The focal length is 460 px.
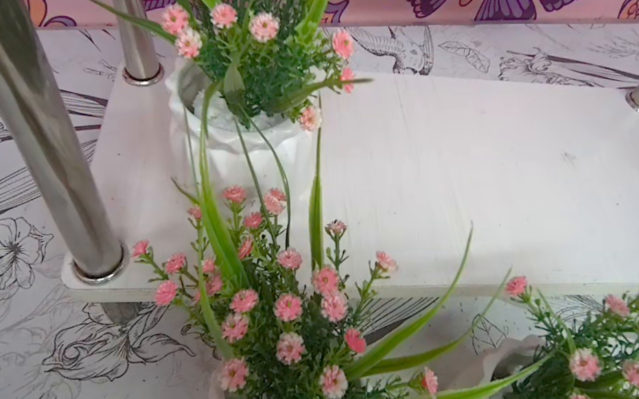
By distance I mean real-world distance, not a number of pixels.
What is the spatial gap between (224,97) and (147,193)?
10.9 centimetres

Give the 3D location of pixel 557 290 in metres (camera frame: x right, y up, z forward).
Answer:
(0.162, -0.058, 0.308)

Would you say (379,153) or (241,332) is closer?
(241,332)

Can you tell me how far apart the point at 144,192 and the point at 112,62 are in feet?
0.73

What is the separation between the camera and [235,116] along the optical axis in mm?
241

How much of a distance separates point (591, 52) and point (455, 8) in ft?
0.61

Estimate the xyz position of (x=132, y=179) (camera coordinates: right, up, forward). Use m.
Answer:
(-0.124, 0.013, 0.316)

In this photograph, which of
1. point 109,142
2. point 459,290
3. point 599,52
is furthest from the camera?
point 599,52

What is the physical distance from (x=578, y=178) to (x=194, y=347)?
0.32 metres

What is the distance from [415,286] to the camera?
11.53 inches

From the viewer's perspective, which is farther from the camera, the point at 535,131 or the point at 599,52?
the point at 599,52

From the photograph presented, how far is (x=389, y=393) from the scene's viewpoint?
0.19m

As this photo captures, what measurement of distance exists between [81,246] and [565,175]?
1.140 feet

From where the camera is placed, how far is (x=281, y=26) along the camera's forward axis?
0.695 ft

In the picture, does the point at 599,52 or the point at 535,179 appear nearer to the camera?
the point at 535,179

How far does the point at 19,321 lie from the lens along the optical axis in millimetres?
318

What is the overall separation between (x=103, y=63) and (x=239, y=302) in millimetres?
379

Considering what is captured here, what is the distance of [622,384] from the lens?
181 millimetres

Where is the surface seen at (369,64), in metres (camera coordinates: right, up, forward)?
(0.058, 0.146, 0.525)

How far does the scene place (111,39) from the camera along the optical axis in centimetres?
49.0

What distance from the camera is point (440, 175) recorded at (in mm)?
349

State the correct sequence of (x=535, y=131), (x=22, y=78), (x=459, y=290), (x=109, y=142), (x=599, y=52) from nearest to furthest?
(x=22, y=78) → (x=459, y=290) → (x=109, y=142) → (x=535, y=131) → (x=599, y=52)

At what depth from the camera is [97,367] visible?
12.09 inches
